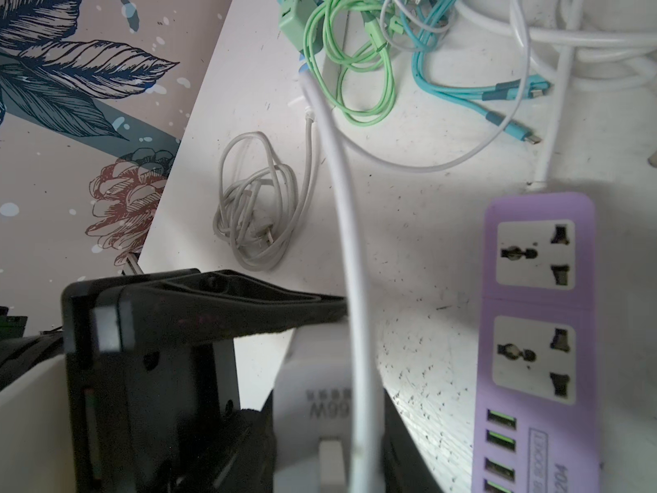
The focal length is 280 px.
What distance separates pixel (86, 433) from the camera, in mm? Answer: 97
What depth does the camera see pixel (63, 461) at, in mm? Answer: 94
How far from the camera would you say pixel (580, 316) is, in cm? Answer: 13.1
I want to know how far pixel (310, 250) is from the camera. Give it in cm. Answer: 29.0
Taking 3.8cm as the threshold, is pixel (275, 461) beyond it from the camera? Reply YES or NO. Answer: YES
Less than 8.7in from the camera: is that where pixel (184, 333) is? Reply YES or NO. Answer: YES
